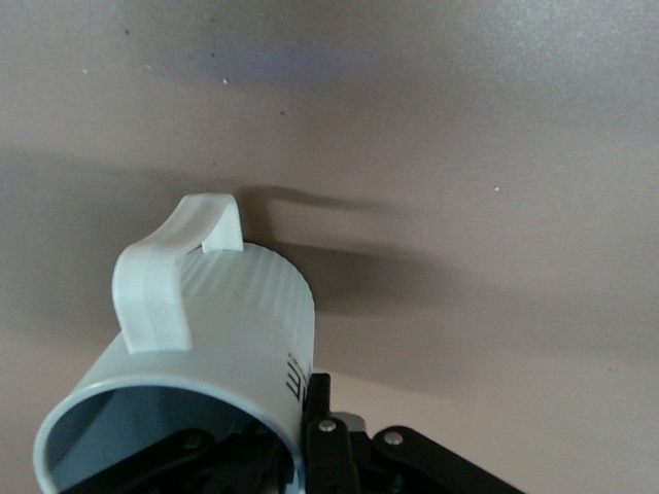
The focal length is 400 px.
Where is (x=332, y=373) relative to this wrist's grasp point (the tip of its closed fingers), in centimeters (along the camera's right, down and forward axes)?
(1.1, 1.4, 7.1)

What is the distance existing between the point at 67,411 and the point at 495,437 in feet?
0.73

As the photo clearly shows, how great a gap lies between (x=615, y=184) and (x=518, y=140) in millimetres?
41

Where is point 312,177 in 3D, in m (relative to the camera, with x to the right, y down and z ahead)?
(-0.009, -0.031, 0.174)

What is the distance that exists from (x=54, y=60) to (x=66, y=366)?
214 mm

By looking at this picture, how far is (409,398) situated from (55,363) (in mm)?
251

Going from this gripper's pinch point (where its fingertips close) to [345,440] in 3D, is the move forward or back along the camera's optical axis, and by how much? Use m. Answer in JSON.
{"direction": "back", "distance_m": 0.054}

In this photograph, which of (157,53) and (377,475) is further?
(157,53)

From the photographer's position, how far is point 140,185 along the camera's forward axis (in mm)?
193

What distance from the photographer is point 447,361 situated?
0.699 ft

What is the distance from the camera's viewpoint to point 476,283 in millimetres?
185

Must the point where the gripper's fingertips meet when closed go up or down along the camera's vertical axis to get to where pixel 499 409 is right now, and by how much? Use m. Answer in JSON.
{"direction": "down", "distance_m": 0.031}

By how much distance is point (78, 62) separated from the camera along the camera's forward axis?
167mm

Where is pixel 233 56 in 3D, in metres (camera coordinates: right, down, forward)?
(-0.038, -0.075, 0.154)

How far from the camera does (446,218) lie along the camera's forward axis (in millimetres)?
172

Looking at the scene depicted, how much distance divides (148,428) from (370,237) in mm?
123

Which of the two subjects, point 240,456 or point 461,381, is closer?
point 240,456

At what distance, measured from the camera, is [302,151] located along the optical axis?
169 mm

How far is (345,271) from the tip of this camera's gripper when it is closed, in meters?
0.06

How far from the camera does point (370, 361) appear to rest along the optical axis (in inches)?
8.81

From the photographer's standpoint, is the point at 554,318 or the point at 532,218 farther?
the point at 554,318

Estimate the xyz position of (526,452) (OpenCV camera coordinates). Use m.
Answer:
(0.117, 0.123, 0.238)

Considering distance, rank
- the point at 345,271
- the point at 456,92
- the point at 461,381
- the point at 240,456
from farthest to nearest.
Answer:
the point at 461,381 → the point at 345,271 → the point at 456,92 → the point at 240,456

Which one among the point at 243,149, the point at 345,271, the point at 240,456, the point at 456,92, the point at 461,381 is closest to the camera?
the point at 240,456

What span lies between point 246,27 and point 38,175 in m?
0.14

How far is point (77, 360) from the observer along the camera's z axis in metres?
0.28

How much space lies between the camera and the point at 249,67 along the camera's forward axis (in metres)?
0.15
